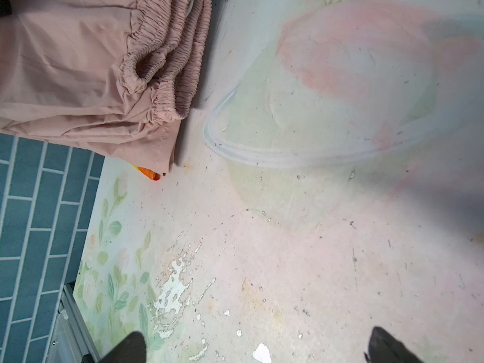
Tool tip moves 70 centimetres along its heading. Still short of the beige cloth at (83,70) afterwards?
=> No.
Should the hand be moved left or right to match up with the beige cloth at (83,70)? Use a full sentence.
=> To line up with the beige cloth at (83,70), the gripper must shift left.
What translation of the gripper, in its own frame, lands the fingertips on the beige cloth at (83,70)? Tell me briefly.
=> It's 20.8 centimetres left, 10.4 centimetres up and 26.9 centimetres forward.
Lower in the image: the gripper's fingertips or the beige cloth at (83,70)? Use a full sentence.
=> The gripper's fingertips are lower in the image.
